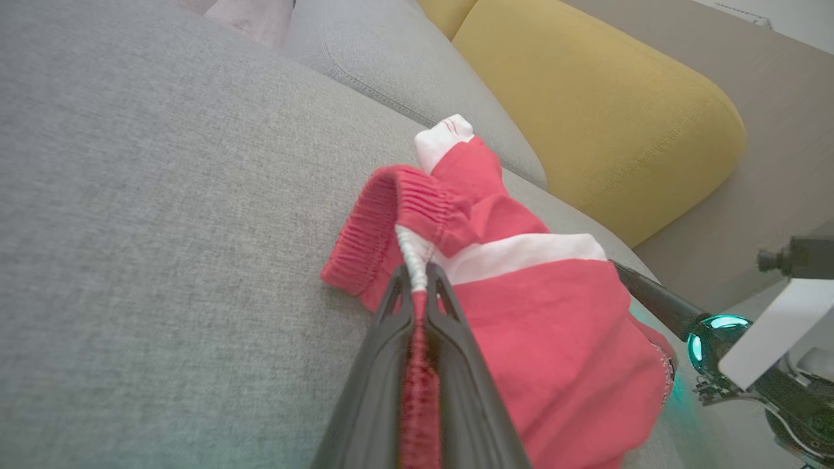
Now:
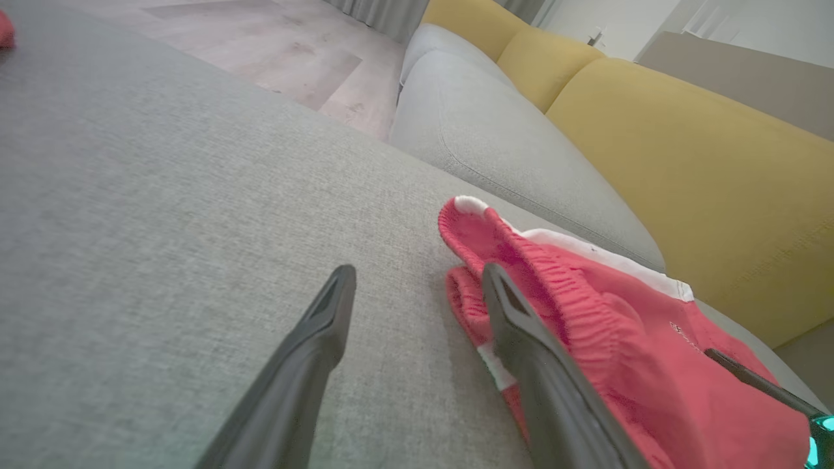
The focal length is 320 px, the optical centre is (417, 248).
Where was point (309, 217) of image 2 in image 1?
[114, 76]
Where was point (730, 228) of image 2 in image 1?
[599, 143]
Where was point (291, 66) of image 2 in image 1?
out of view
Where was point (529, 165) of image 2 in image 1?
[419, 79]
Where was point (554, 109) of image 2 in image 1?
[459, 34]
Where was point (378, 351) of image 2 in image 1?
[184, 190]
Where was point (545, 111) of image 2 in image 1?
[451, 35]
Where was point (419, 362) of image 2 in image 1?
[233, 202]
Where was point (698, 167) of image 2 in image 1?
[578, 89]
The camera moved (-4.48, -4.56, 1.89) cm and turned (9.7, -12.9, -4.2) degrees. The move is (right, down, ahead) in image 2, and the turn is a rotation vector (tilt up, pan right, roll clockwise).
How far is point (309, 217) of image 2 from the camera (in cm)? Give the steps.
Same point in image 1: (114, 76)
Lens distortion: too large to triangulate
Depth: about 15.9 cm
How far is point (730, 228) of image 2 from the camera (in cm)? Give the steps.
Same point in image 1: (599, 143)
Lens distortion: too large to triangulate
Depth: about 59.1 cm
